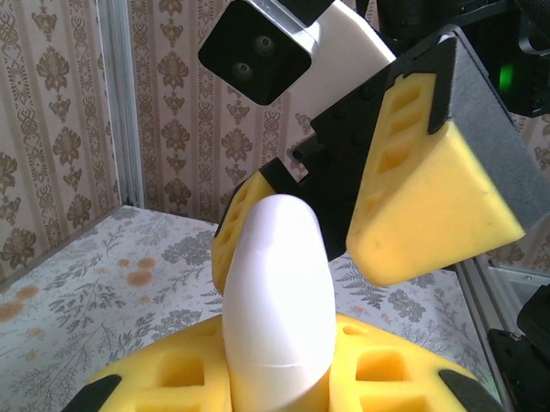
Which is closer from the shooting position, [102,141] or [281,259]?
[281,259]

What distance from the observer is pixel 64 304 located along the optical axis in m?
0.515

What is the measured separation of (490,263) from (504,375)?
0.994 feet

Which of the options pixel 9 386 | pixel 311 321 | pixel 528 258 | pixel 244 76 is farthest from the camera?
pixel 528 258

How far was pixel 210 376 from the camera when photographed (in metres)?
0.060

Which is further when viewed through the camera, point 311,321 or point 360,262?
point 360,262

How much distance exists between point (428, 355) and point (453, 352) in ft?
1.699

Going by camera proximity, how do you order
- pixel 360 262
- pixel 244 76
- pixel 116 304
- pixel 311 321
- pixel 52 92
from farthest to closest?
1. pixel 52 92
2. pixel 116 304
3. pixel 244 76
4. pixel 360 262
5. pixel 311 321

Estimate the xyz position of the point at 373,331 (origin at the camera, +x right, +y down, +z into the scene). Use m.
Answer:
(0.021, 0.027, 0.076)

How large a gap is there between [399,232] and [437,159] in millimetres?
19

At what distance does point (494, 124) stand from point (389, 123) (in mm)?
27

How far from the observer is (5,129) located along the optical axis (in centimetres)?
52.9

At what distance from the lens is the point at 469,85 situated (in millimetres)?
92

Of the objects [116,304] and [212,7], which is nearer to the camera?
[116,304]

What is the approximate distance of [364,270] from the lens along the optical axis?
8.7 cm

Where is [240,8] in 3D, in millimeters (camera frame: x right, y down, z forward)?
(-14, -77, 137)

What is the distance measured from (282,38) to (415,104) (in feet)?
0.223

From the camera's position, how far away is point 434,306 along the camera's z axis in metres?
0.579

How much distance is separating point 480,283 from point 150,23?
79.0 cm

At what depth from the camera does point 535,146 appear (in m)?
0.611

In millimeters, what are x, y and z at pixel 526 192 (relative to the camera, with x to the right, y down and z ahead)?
(66, -3, 93)

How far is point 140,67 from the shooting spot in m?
0.723

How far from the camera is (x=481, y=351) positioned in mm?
503
